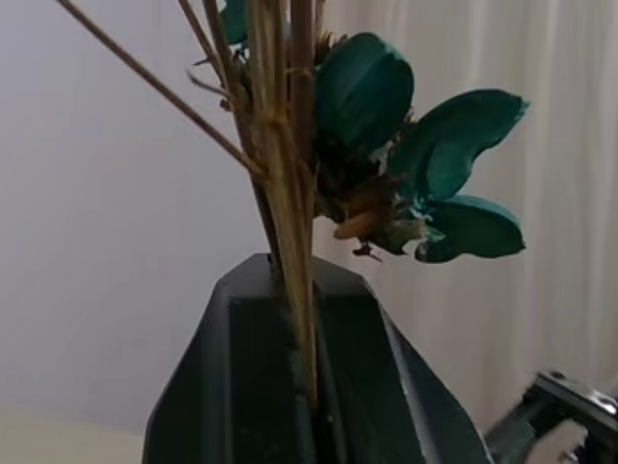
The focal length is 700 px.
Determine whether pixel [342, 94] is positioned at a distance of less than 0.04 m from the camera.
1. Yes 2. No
2
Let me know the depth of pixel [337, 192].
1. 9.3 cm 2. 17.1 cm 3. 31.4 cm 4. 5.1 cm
1
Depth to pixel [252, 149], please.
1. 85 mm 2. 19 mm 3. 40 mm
1
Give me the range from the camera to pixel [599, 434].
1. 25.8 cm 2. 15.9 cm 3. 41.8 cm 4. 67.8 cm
1
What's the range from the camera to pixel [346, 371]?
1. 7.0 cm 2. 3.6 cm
1
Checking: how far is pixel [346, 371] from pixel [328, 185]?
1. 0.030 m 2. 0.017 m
1
